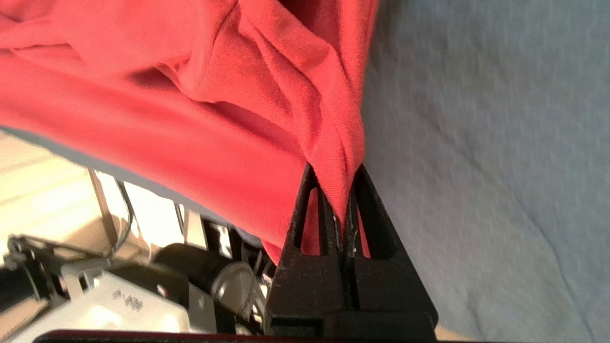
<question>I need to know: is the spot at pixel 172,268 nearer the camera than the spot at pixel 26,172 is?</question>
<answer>yes</answer>
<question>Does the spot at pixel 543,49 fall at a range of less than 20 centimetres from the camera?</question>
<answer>yes</answer>
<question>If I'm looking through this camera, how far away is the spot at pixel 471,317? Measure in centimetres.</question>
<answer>Around 19.1 centimetres.</answer>
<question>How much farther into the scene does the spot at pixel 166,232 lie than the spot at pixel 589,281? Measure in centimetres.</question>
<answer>My estimate is 129.0 centimetres.</answer>
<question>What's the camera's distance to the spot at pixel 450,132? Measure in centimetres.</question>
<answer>The depth is 13.9 centimetres.</answer>
